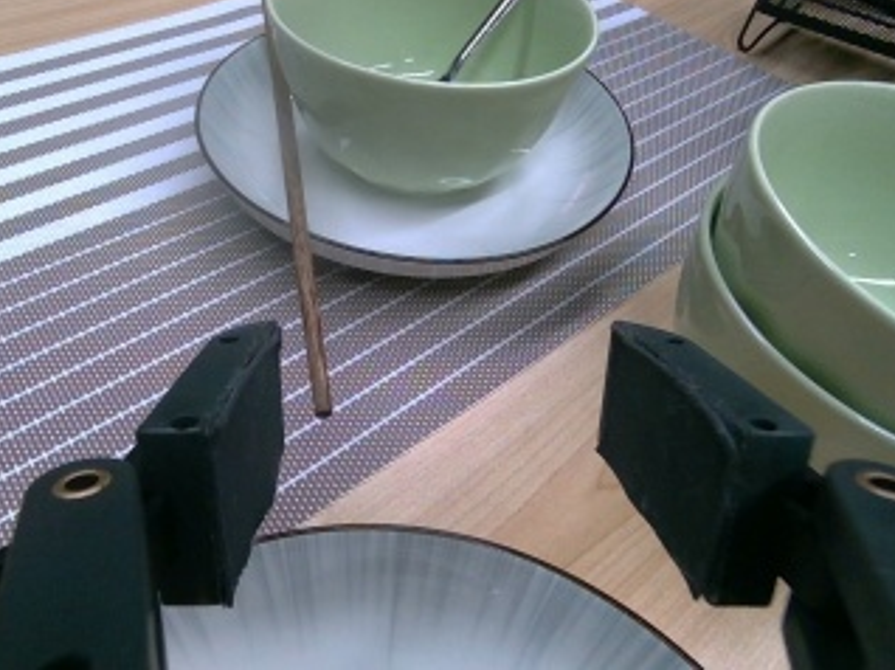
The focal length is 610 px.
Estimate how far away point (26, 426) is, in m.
0.188
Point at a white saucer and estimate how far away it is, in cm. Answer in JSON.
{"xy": [474, 232], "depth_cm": 24.7}
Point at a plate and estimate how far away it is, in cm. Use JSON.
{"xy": [403, 598], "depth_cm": 13.9}
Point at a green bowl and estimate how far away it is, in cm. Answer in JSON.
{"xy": [429, 136], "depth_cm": 20.6}
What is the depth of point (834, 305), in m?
0.129
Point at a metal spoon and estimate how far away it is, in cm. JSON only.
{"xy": [491, 26], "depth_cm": 25.5}
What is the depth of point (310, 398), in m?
0.201
